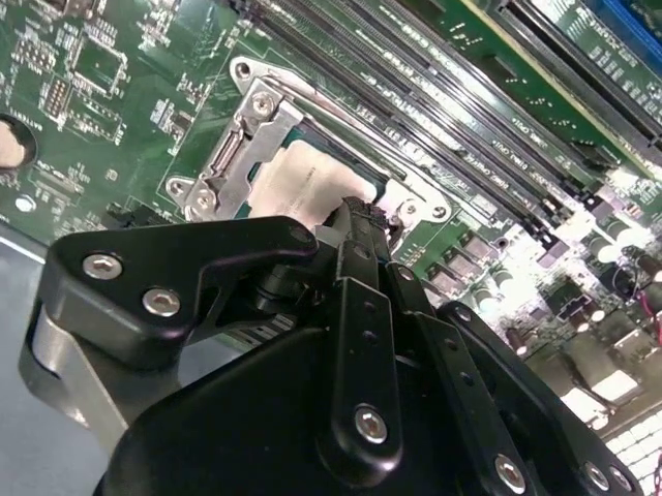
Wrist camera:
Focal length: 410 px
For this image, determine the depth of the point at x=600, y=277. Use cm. About 18.1 cm.
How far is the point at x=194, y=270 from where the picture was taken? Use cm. Roughly 8.0 cm from the viewpoint.
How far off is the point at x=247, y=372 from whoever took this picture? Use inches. About 2.7 in from the camera.
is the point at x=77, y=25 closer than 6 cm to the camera No.
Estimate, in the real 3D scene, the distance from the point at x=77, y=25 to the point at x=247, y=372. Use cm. approx 14.6 cm
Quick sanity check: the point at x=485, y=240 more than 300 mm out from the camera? No.
